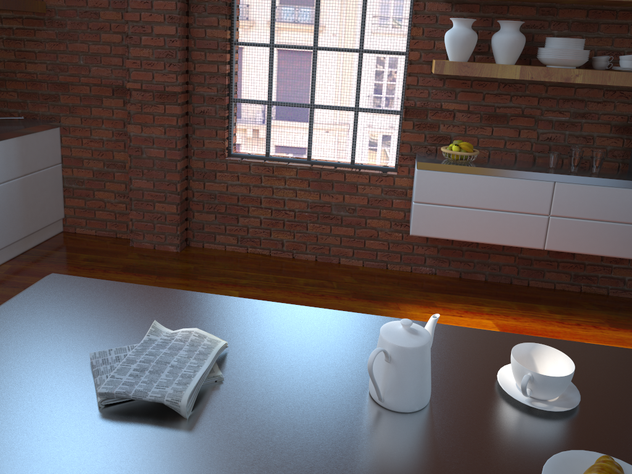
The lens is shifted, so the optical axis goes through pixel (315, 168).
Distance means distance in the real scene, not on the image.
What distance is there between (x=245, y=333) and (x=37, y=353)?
424mm

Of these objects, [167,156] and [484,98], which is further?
[167,156]

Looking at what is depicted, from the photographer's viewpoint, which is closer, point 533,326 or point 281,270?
point 533,326

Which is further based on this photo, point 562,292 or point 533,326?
point 562,292

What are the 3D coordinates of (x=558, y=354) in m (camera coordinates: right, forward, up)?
(0.49, 1.10, -0.38)

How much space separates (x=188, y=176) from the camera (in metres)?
3.97

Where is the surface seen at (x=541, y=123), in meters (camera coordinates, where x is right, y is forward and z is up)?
(1.44, 3.48, 0.29)

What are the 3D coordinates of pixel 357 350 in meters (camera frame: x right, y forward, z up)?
(0.09, 1.18, -0.40)

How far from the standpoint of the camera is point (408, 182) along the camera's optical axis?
370cm

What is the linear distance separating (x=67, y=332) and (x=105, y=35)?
3.08 meters

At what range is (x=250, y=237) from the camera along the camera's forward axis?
157 inches

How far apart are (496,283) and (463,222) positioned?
2.21 feet

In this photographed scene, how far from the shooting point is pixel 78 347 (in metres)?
1.13

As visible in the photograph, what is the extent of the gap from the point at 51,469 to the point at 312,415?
42 cm

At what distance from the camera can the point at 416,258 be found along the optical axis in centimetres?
381

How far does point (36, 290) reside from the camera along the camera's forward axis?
1364 millimetres

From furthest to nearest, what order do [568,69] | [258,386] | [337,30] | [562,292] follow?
[337,30] → [562,292] → [568,69] → [258,386]

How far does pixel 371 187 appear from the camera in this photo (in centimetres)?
375

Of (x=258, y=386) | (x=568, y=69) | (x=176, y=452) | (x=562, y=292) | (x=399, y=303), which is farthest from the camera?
(x=562, y=292)

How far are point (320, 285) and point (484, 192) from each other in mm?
1196

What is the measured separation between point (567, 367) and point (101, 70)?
363 cm

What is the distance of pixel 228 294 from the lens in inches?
132

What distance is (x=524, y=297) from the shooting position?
11.6 ft
